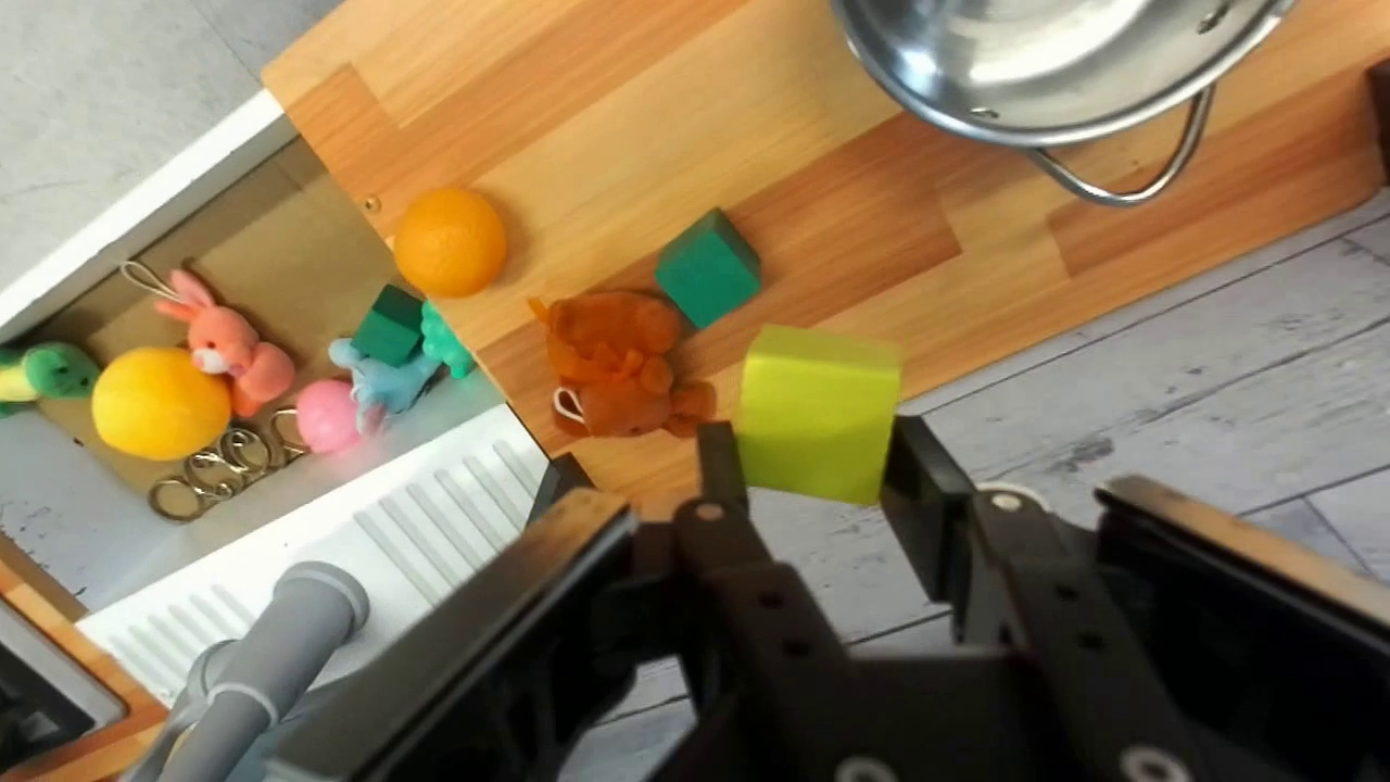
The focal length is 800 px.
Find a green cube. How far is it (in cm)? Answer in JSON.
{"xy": [388, 332], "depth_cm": 42.2}
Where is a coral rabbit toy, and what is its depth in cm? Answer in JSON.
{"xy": [229, 351], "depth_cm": 43.5}
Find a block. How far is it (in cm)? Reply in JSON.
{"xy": [822, 378], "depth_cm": 15.1}
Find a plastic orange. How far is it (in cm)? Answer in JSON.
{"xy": [451, 237], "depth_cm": 29.0}
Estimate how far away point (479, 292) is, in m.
0.331
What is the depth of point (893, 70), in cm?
22.7
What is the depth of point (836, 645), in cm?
8.9
